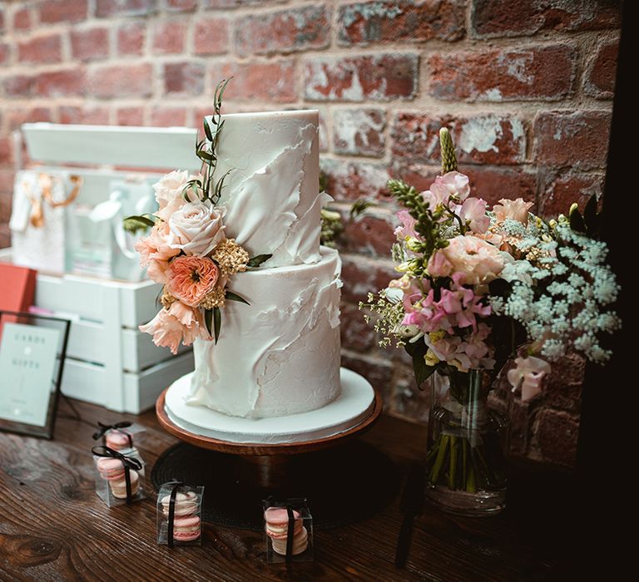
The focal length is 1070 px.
I need the length of the white gift bag @ (42,218). (in centimetres) Round it. Say it as you would aloud. -> Seventeen centimetres
Hey, how wide's the olive leaf sprig @ (209,153) in centimetres? Round it. Say it as you would aloud. -> Five centimetres
Estimate the two tiered wedding cake @ (250,285)'s real width, not how big it looks in the image. (in centimetres) Round it. Say it as you would aloud. -> Twenty-four centimetres
Please estimate how far the olive leaf sprig @ (209,153) lies from the two tiered wedding cake @ (250,285). (in centimetres) Round it. Say it as you would aloud. -> Eighteen centimetres
What's the flower bouquet in vase @ (486,318)'s width in centimetres? Round it. Say it as you would aloud. -> Thirty-two centimetres
Longest visible extent of the two tiered wedding cake @ (250,285) in centimetres? Round it. Say it as you would aloud. -> Forty-seven centimetres
real length of the white wooden crate @ (97,300) in centimetres? Round it. Say it as you would aloud. -> Forty-seven centimetres
Distance from the white wooden crate @ (97,300) to the flower bouquet in vase @ (486,318) in centimetres? Round it. Say it as you would aloud. -> Seventy centimetres
